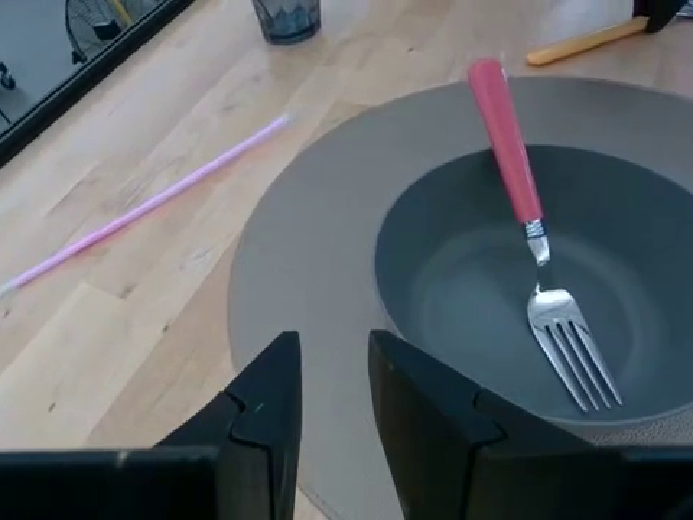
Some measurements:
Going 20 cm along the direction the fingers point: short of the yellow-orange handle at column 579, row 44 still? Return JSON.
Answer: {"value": true}
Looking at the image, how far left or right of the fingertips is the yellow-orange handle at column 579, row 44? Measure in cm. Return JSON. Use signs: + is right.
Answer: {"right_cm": 23.6}
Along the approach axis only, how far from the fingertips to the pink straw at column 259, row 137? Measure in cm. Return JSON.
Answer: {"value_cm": 33.3}
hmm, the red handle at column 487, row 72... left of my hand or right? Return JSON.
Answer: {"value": "right"}
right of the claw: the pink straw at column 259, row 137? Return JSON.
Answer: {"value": false}
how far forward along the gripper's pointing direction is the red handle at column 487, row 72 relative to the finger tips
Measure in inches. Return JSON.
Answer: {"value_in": 7.1}
